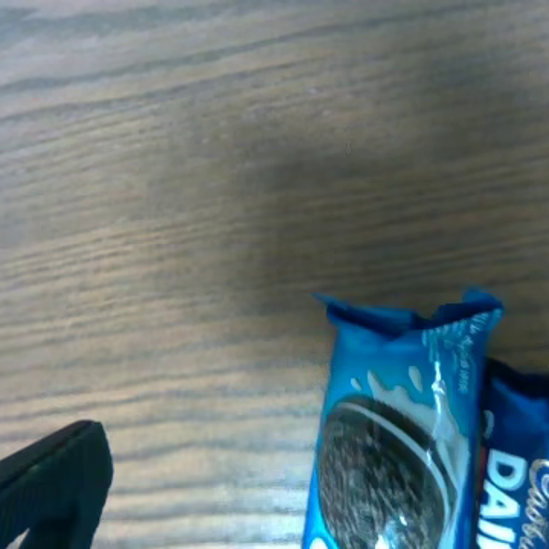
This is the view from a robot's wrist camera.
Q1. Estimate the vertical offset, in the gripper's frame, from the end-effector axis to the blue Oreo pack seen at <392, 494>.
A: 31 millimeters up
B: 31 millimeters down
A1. B

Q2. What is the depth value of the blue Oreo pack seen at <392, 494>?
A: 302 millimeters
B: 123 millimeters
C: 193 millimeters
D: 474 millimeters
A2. B

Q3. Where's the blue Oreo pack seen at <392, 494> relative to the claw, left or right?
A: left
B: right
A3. B

